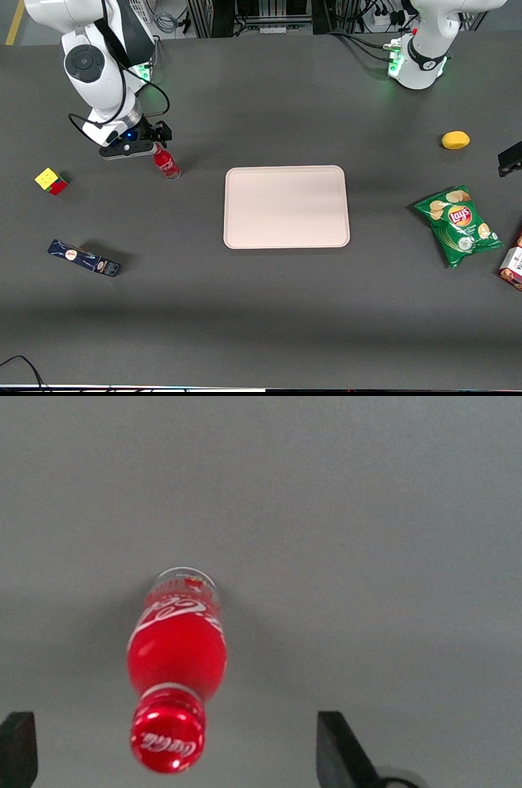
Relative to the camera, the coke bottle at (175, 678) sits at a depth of 21.1 centimetres.
